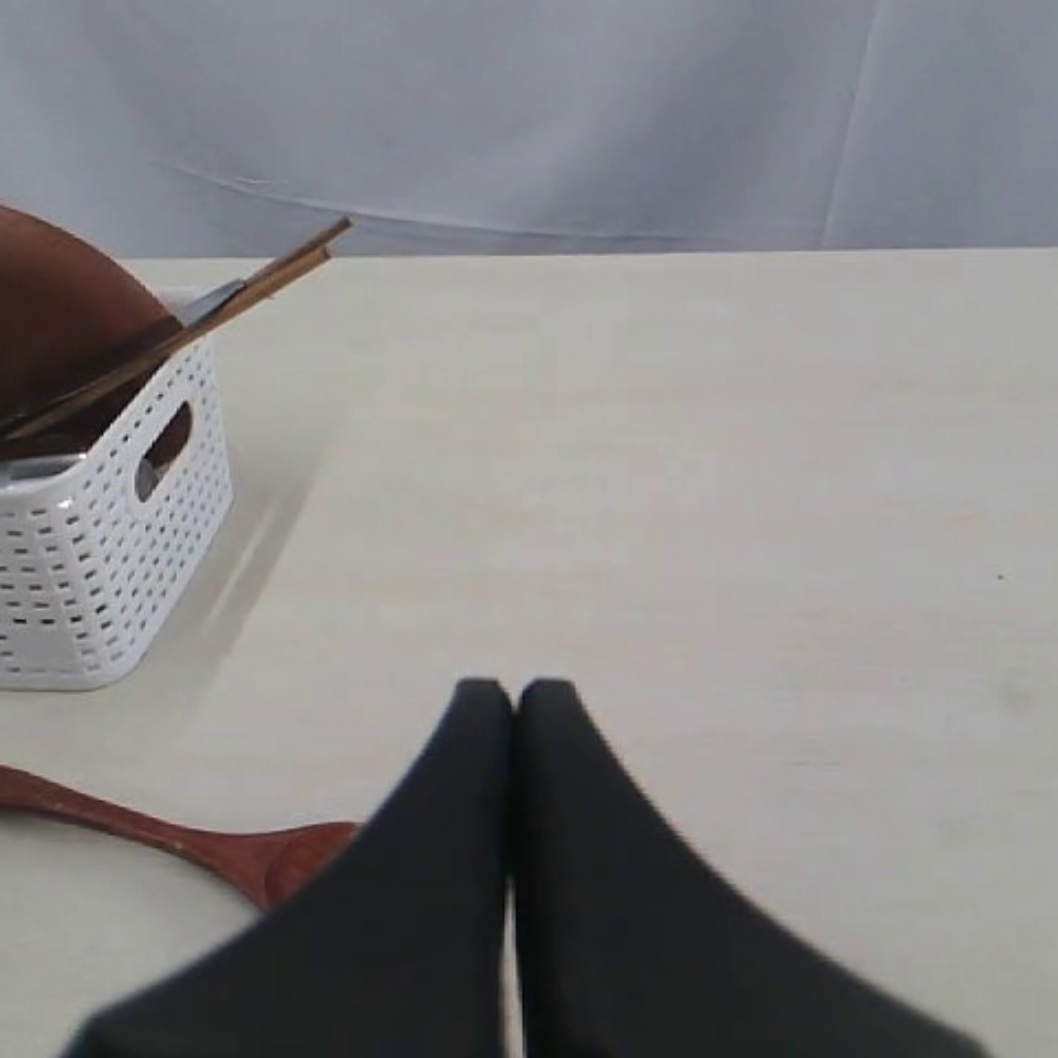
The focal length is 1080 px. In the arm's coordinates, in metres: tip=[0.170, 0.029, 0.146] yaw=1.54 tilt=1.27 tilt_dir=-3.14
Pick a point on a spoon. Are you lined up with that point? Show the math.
Spoon: at (71, 805)
Going straight down, the gripper lands: below the image
Error right in the image ≈ -0.143 m
Error up in the image ≈ 0.133 m
Image right, in the arm's axes = (cos(yaw), sin(yaw)) = (cos(1.54), sin(1.54)) = (0.031, 1.000)
Image up, in the arm's axes = (-sin(yaw), cos(yaw)) = (-1.000, 0.031)
Move = error right × image right + error up × image up = -0.143 × (0.031, 1.000) + 0.133 × (-1.000, 0.031) = (-0.137, -0.139) m
Goal = tip + move = (0.170, 0.029) + (-0.137, -0.139) = (0.033, -0.110) m
Length of the move = √((-0.137)² + (-0.139)²) = 0.195 m
Lined up (within 0.02 m)? 0.195 ≥ 0.02, so no
